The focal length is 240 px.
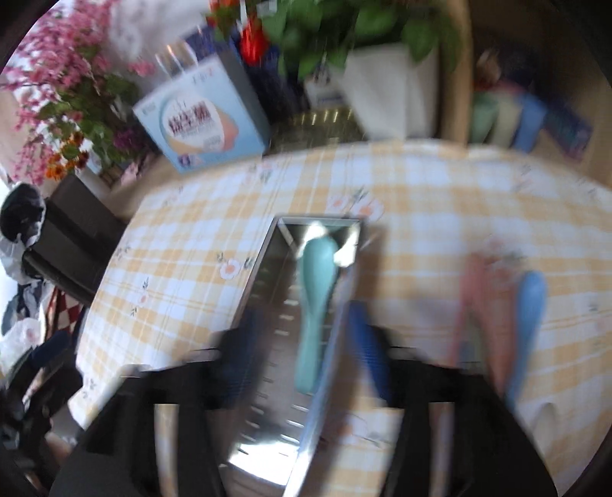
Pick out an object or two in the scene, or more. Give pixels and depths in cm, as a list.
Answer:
- tray [264,267]: 22.4 cm
- teal spoon [315,298]: 21.4 cm

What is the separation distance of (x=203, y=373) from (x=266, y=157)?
44.0 centimetres

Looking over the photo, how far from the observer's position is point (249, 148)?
46.0 centimetres

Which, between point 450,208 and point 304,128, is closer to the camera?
point 450,208

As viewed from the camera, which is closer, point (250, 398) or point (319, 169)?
point (250, 398)

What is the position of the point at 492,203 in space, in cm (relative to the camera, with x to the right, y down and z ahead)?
(23.8, -6.3, 21.8)

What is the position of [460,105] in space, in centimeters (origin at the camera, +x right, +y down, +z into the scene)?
(20.6, -19.2, 20.9)

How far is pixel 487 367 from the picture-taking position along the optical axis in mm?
137

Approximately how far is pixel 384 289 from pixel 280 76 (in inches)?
19.27

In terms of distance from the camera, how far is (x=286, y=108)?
49.3cm

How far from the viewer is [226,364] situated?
81mm

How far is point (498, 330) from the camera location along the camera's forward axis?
0.150 metres

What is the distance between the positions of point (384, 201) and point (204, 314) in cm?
25.3

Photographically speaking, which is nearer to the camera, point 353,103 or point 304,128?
point 353,103

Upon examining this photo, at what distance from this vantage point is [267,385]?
192mm

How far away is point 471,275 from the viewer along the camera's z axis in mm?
188

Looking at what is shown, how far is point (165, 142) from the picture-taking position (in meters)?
0.460

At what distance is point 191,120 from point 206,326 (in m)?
0.420
